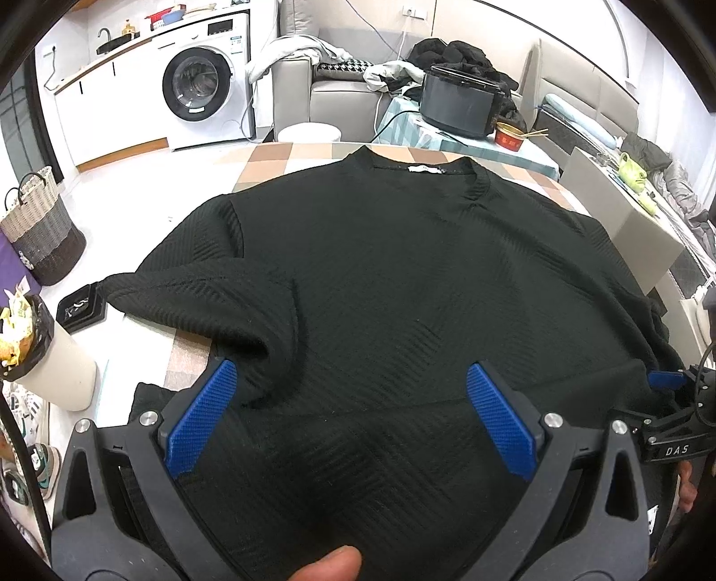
**Question:** Measure the straight-line distance from the washing machine near x=202, y=80 to the red bowl near x=509, y=136.
**Answer:** About 163.2 centimeters apart.

**Question:** The spot at x=219, y=365 — depth?
**Answer:** Roughly 9.7 centimeters.

**Question:** I'd like the distance from the camera to the checked table near x=286, y=158.
**Answer:** I'd estimate 35.9 centimeters.

